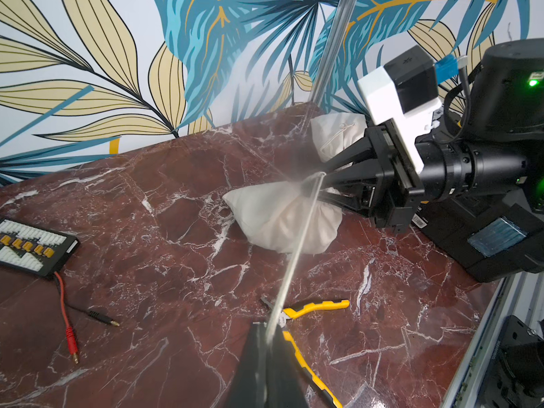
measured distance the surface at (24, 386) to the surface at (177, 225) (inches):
10.6
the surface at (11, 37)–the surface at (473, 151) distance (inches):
23.6
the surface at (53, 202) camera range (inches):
16.2
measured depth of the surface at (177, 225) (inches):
17.3
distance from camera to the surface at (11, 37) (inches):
12.2
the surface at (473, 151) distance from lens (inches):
8.9
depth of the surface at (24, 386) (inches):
10.6
